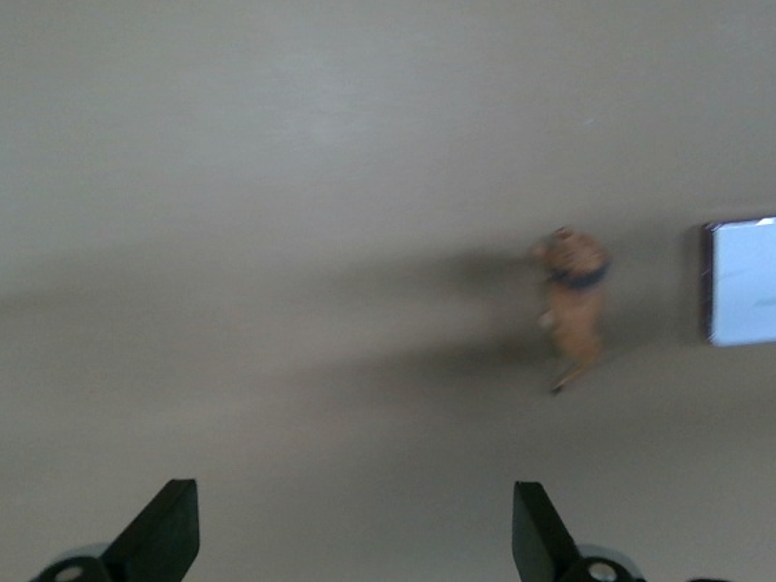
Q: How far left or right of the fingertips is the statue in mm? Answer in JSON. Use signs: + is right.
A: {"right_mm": 124}
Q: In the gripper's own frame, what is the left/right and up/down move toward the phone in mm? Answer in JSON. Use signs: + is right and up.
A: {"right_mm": 269, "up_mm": 52}
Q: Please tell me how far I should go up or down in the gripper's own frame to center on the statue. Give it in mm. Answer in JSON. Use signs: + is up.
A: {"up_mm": 38}
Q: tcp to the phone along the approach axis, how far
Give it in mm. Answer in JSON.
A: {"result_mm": 211}
